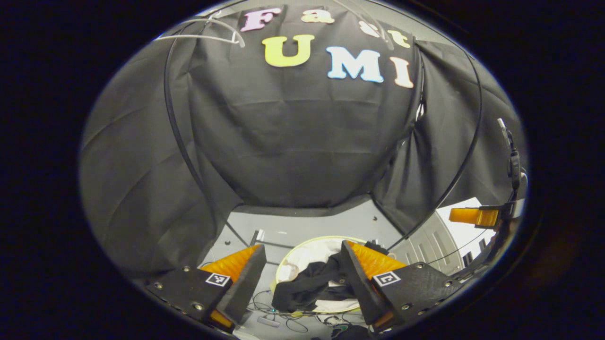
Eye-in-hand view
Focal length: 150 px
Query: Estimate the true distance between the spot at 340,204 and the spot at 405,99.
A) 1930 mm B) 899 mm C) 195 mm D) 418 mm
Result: D)
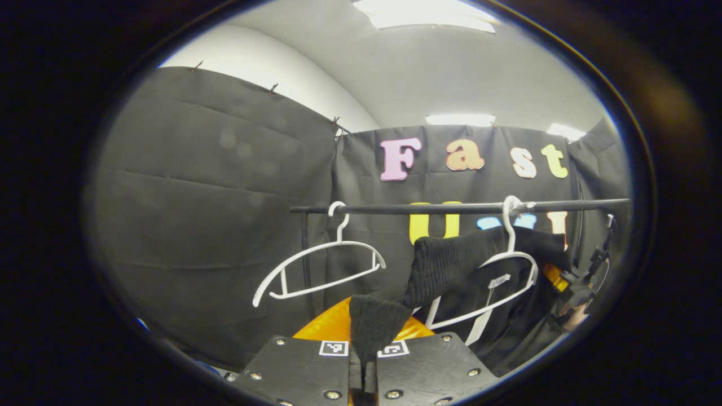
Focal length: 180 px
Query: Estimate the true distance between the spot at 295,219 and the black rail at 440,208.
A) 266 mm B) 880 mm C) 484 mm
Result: B)
